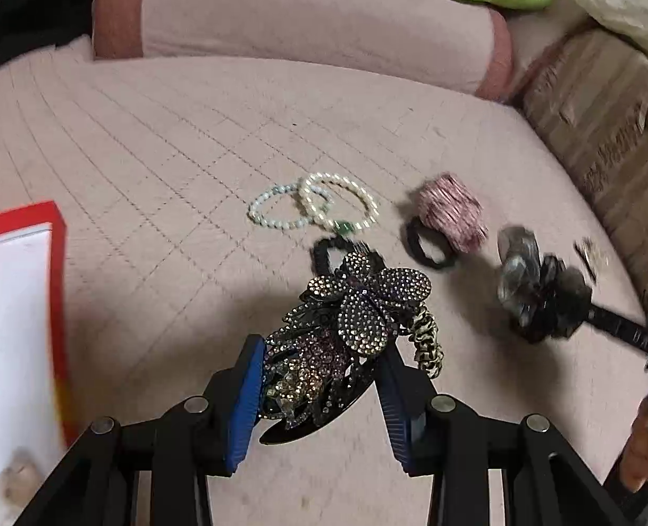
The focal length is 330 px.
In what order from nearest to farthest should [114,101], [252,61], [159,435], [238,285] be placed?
[159,435]
[238,285]
[114,101]
[252,61]

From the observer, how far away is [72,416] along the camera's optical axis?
130 millimetres

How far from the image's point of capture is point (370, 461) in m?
0.175

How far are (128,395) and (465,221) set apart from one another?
29.0 cm

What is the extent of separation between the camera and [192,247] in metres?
0.219

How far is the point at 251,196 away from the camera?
0.257 metres

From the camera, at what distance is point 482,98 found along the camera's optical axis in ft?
1.868

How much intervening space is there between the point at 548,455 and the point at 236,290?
197 mm

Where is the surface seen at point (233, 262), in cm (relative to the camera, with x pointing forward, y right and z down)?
(22.3, -6.4, 0.0)

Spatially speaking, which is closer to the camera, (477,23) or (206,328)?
(206,328)

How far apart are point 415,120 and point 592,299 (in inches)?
13.68

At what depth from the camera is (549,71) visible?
19.50 inches

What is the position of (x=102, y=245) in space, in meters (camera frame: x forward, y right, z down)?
(0.197, -0.162, -0.013)

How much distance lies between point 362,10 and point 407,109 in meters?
0.188

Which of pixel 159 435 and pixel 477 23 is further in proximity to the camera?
pixel 477 23

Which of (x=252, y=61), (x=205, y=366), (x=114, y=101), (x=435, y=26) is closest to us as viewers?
(x=205, y=366)

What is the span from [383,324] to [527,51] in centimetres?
76.9

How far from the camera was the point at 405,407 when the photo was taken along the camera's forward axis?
0.078m

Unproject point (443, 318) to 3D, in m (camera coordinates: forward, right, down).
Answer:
(0.249, 0.097, 0.045)

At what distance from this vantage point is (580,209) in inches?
17.40

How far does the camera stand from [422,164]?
1.138 ft

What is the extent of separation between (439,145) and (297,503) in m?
0.406
